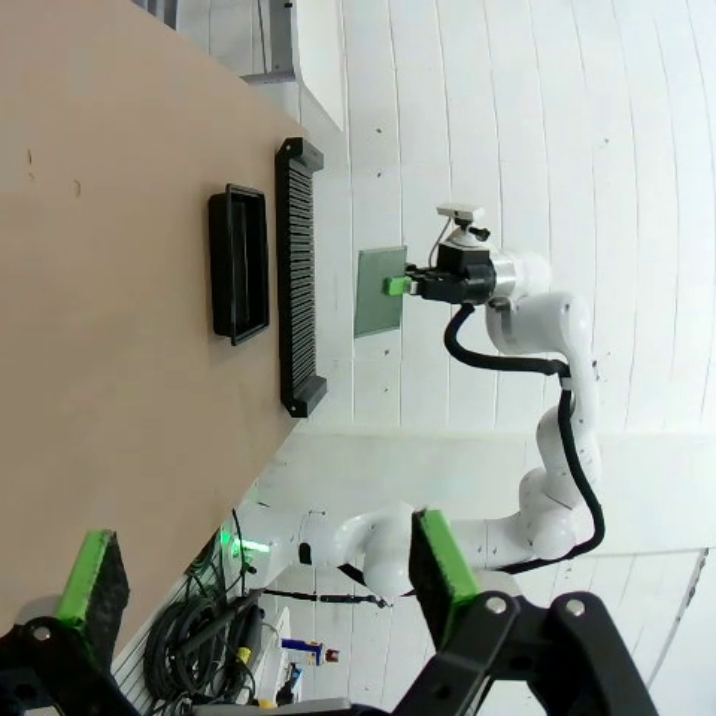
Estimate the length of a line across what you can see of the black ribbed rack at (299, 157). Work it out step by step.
Physical span ≈ 47.2 cm
Edges: (299, 137), (302, 416)
Span in pixels = sqrt((302 - 299)^2 + (416 - 137)^2) = 279 px
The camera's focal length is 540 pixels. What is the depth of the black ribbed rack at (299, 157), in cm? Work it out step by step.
Distance = focal length * physical span / span in pixels = 540 * 47.2 / 279 = 91.4 cm
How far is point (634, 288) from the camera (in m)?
1.78
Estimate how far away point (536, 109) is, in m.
1.75
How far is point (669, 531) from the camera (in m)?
1.82
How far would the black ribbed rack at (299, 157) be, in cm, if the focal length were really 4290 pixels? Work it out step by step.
Distance = focal length * physical span / span in pixels = 4290 * 47.2 / 279 = 725.8 cm
